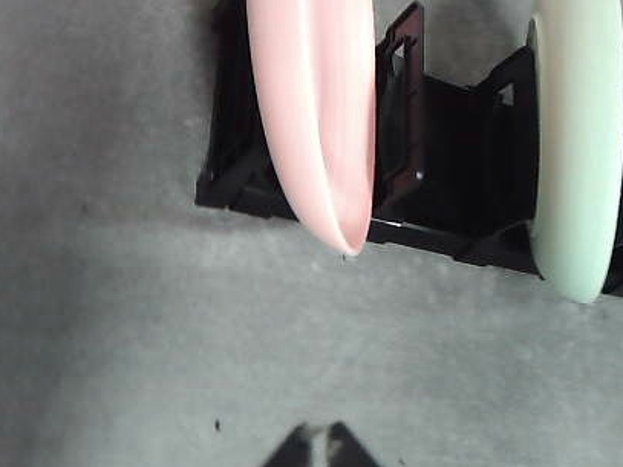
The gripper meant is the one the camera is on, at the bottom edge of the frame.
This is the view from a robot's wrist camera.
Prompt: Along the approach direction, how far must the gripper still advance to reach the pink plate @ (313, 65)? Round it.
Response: 6in

